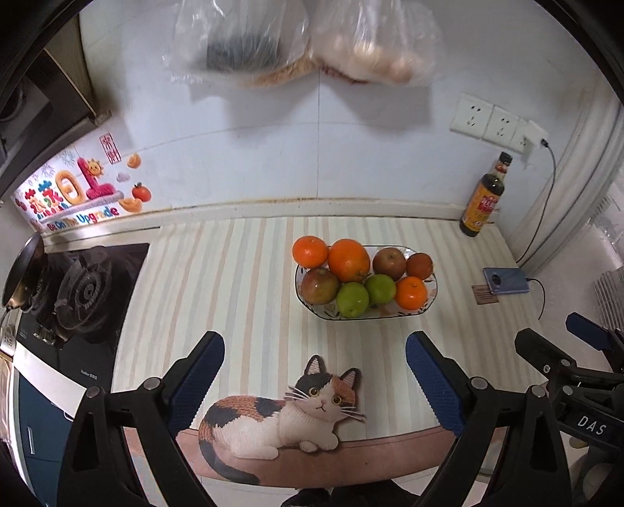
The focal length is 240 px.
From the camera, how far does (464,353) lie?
0.369 meters

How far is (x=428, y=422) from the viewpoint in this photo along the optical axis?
30.3cm

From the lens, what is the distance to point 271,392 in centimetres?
34.3

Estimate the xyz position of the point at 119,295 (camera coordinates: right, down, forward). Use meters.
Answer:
(-0.462, 0.073, 0.425)

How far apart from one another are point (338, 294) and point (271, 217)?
0.274 meters

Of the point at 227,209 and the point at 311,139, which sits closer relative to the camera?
the point at 311,139

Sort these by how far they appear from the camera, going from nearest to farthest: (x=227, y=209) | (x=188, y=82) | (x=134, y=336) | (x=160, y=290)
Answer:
(x=188, y=82) → (x=134, y=336) → (x=160, y=290) → (x=227, y=209)

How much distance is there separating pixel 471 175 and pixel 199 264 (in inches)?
26.31

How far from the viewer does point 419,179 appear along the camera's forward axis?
1.586 ft

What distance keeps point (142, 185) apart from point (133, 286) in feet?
0.799

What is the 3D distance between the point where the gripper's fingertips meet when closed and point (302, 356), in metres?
0.276

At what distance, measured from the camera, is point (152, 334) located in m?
0.385

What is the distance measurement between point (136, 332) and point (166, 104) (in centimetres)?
45.3

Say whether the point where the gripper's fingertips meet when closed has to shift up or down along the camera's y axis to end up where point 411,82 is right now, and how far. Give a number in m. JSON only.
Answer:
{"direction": "up", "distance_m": 0.277}

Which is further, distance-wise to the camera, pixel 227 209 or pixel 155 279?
pixel 227 209

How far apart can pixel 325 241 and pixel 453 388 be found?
46.4cm

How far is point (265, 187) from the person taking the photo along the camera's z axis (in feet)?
1.640

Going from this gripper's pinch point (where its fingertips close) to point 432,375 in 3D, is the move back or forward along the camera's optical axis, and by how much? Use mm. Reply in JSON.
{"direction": "back", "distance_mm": 49}

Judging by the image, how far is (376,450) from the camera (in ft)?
0.930

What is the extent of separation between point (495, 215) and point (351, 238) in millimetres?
467

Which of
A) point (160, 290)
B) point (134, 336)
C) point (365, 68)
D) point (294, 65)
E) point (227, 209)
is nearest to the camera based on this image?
point (365, 68)

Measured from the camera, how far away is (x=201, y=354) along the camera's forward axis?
0.087 m

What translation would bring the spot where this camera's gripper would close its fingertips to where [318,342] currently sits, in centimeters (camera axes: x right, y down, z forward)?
(0.8, 9.7, 26.3)

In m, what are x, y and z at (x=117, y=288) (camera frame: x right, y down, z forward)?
(-0.479, 0.057, 0.436)

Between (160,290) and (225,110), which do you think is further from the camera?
(160,290)

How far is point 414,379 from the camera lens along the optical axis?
1.149 ft

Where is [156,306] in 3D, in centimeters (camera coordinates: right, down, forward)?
(-33.0, 8.8, 41.9)
